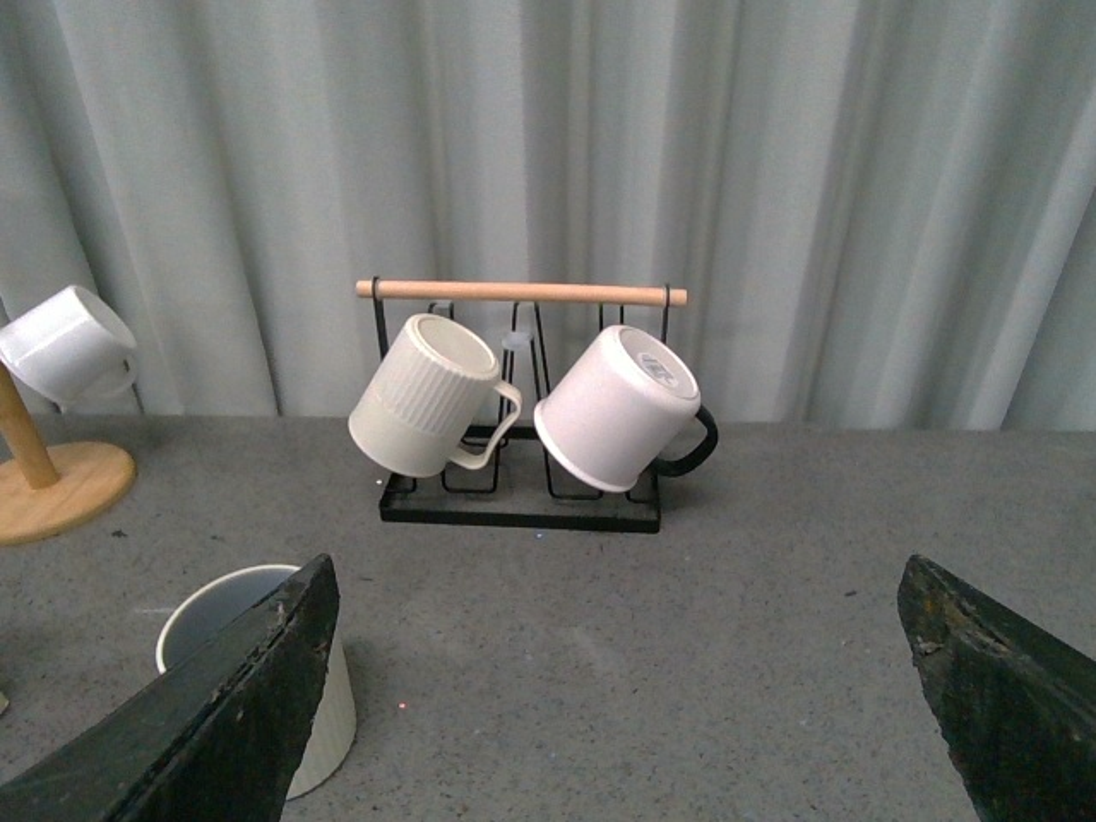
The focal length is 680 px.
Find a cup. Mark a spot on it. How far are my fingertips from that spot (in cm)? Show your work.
Where the fingertips would meet: pixel (602, 572), depth ≈ 10.0 cm
Cup: pixel (629, 394), depth ≈ 44.7 cm
Ahead = object depth − fingertip depth = 44.7 − 10.0 = 34.7 cm
Right of the fingertips ≈ 4.5 cm
Down from the fingertips ≈ -3.9 cm
Total distance = √(ahead² + right² + down²) = √(34.7² + 4.5² + (-3.9)²) = 35.2 cm
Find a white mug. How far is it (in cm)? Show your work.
Position in the image: (428, 389)
Edges: (398, 473), (480, 339)
Size in the image = √((480 − 398)² + (473 − 339)²) = 157 px
Physical size ≈ 11.6 cm
Distance = focal length × physical size ÷ size in the image = 680 × 11.6 ÷ 157 = 50.2 cm
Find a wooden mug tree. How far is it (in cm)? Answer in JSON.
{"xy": [59, 487], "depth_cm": 57.3}
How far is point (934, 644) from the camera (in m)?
0.090
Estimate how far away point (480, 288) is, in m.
0.515
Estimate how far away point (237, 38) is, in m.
0.533
